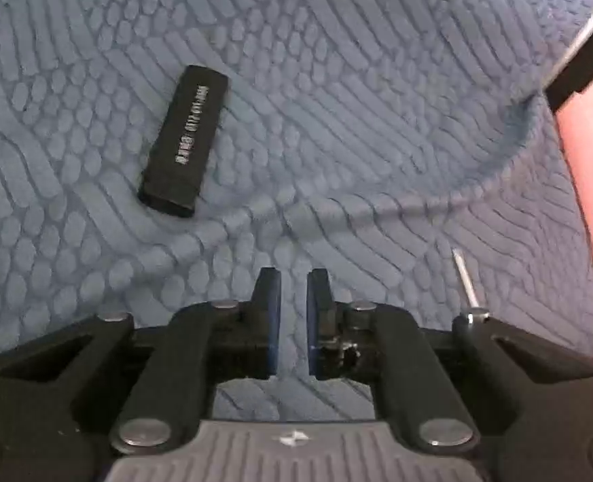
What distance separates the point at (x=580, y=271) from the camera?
Roughly 28.5 cm.
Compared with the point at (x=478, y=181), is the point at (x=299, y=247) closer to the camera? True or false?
True.
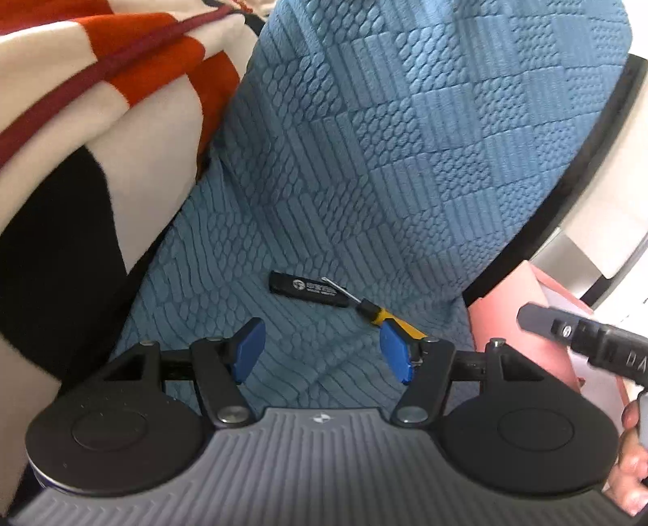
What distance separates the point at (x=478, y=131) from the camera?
Roughly 25.3 cm.
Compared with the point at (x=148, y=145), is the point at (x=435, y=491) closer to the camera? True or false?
True.
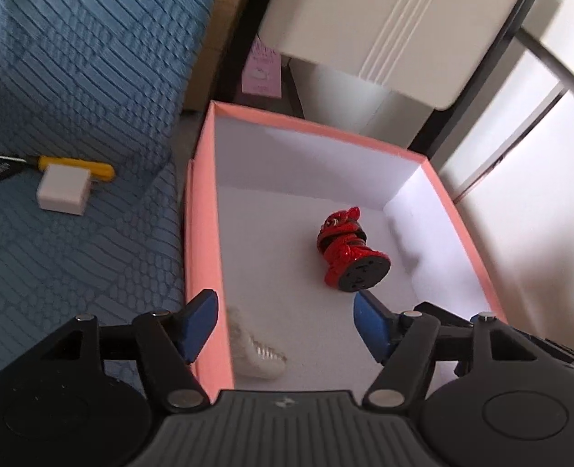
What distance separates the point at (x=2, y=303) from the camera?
Roughly 23.0 cm.
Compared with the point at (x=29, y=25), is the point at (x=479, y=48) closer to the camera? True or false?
False.
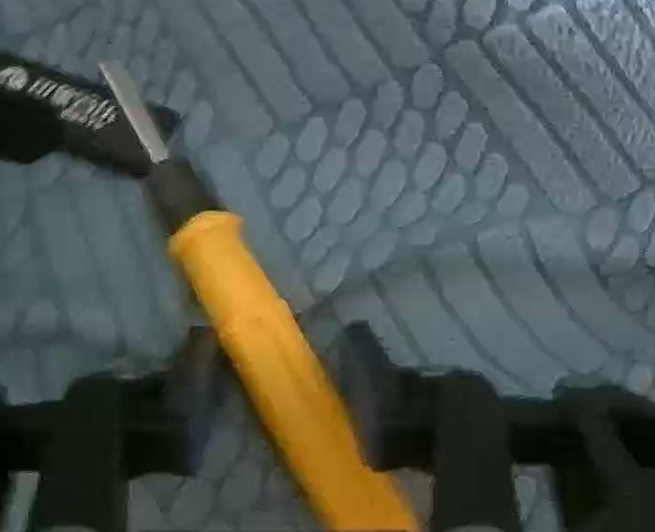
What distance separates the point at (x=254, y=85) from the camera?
Roughly 19.8 cm.
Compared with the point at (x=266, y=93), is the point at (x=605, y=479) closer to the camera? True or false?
True.
